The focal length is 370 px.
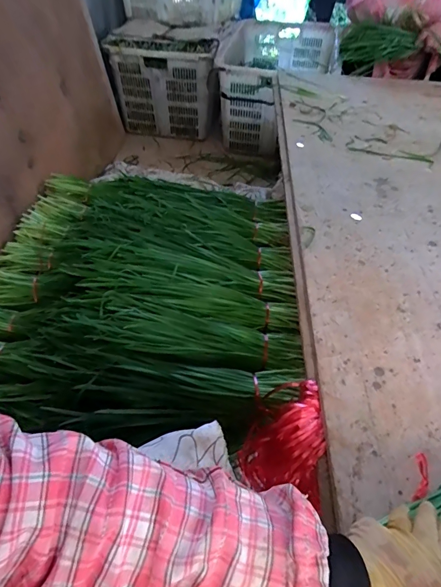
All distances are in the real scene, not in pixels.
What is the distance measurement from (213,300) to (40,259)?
1.413 ft

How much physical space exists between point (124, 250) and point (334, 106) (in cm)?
74.2

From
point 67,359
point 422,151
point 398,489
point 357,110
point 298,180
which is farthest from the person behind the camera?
point 357,110

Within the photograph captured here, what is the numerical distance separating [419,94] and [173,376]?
43.83 inches

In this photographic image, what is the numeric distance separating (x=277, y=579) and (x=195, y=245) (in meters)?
0.670

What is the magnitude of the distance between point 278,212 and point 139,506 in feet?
2.944

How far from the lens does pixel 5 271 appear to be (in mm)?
817

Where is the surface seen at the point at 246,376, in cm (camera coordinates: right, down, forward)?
(4.5, 14.4, 64.0)

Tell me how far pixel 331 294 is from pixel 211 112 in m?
1.231

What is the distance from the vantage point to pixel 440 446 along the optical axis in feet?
1.420

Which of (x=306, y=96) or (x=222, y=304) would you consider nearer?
(x=222, y=304)

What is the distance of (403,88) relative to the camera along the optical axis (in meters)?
1.126

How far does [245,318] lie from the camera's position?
2.369ft

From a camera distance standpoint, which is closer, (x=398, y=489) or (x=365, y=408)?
(x=398, y=489)

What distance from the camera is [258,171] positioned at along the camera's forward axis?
1.571 meters

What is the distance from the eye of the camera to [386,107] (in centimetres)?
103.7

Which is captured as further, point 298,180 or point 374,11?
point 374,11

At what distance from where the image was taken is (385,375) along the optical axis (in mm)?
492

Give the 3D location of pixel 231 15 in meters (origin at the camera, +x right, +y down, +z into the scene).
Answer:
(0.050, -1.251, 1.660)

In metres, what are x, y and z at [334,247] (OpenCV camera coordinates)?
(0.205, -0.083, 0.663)

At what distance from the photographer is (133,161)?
154.2 cm

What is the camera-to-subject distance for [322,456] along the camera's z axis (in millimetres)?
436

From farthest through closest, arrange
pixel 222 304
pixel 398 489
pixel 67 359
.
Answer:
pixel 222 304 > pixel 67 359 > pixel 398 489
